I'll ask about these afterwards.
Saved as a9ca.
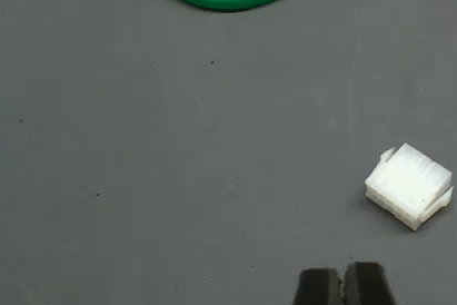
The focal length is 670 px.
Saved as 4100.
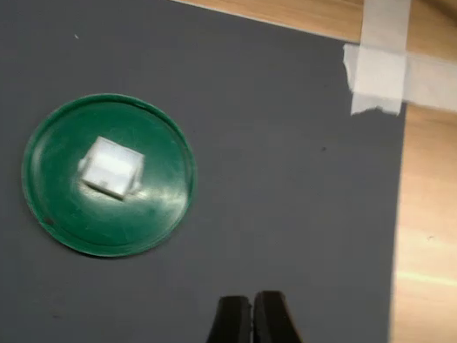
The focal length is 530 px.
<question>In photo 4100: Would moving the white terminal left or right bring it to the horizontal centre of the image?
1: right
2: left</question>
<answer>1</answer>
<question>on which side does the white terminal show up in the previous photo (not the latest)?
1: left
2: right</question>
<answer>2</answer>
